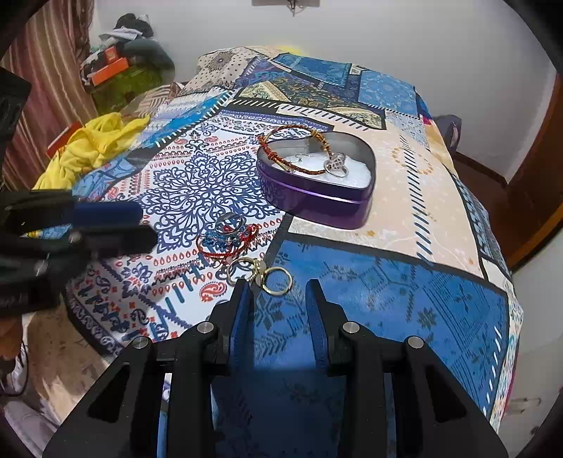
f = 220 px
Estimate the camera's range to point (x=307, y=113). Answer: 27.2cm
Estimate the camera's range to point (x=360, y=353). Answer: 6.3cm
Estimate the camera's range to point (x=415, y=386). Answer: 4.4cm
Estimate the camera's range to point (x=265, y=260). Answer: 14.2cm
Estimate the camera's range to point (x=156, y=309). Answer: 11.8cm
